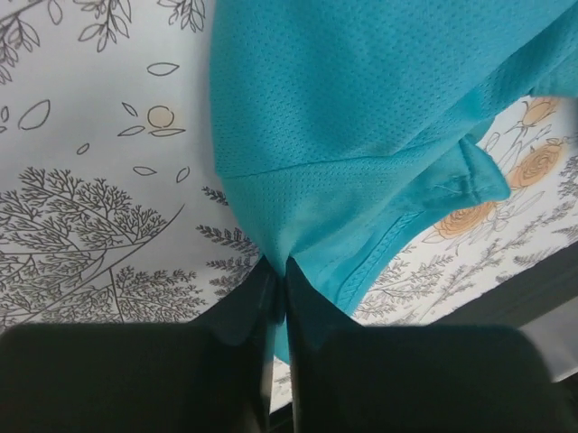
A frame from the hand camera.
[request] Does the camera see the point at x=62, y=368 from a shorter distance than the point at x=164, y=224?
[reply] yes
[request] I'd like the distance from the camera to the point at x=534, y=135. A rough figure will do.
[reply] 17cm
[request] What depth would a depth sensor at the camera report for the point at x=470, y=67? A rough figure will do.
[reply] 9cm
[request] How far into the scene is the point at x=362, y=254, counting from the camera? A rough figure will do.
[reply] 17cm
